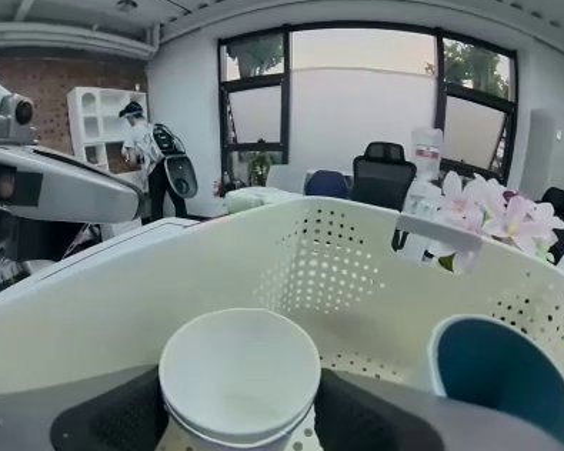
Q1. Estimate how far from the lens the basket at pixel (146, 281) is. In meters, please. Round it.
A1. The camera is 0.1 m from the basket at pixel (146, 281).

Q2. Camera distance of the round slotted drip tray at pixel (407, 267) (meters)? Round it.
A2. I don't see any round slotted drip tray in this image.

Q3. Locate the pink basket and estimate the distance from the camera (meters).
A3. This photo doesn't show any pink basket.

